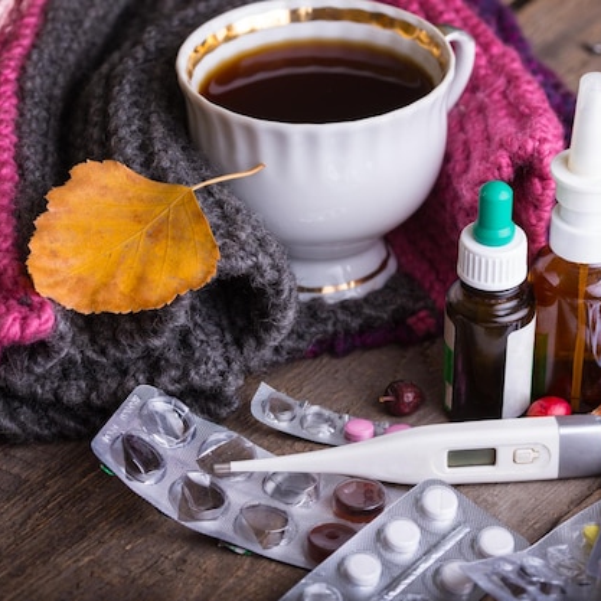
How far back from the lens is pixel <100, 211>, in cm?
62.5 centimeters.
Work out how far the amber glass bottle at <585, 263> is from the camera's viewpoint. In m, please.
0.619 meters.
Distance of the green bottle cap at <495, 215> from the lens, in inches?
23.7 inches.
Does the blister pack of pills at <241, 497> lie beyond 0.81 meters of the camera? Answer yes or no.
No.
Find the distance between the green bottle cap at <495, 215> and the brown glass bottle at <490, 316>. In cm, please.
3.5 centimeters.
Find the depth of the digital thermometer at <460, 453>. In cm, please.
61.3 centimeters.
